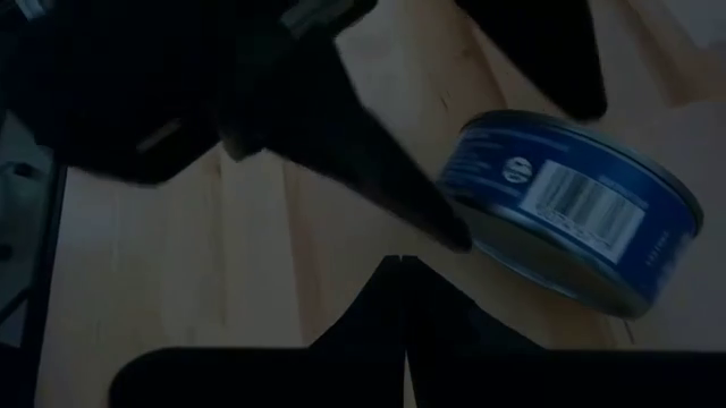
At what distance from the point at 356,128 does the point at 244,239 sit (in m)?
0.154

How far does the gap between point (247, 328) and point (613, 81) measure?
238mm

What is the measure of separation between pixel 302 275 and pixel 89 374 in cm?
15.6

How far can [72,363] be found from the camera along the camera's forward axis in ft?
0.776

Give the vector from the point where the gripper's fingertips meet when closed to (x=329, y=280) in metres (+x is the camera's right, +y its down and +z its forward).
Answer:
(-0.030, 0.023, 0.092)

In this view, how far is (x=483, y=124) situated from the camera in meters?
0.117

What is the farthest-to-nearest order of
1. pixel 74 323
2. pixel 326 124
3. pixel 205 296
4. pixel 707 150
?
pixel 74 323, pixel 205 296, pixel 707 150, pixel 326 124

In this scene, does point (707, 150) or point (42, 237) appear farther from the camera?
point (42, 237)

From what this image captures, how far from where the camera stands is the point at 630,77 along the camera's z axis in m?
0.187

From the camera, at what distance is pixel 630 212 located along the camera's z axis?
0.097 metres

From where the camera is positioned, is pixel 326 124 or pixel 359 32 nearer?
pixel 326 124

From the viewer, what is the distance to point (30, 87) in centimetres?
6.9

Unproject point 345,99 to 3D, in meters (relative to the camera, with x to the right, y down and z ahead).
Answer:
(-0.005, -0.027, 0.095)

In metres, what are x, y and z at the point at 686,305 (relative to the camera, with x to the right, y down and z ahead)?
(0.133, 0.041, 0.150)

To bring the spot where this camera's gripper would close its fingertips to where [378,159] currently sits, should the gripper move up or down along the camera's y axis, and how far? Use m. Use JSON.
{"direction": "up", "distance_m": 0.031}

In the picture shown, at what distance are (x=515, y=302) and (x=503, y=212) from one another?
88mm

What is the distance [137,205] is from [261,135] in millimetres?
224

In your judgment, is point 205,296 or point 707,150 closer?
point 707,150

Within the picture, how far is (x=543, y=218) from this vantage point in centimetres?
9.7

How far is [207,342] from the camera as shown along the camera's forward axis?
212 millimetres

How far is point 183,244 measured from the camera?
240mm

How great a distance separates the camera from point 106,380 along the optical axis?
0.737ft

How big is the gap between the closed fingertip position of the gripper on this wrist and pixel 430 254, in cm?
8.3

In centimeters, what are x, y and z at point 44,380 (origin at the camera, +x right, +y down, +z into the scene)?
(-21.0, 11.5, 23.9)

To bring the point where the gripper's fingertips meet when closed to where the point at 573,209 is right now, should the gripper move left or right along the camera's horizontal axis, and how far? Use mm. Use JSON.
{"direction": "right", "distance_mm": 44}

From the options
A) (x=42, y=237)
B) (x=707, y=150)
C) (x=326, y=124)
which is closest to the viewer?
(x=326, y=124)
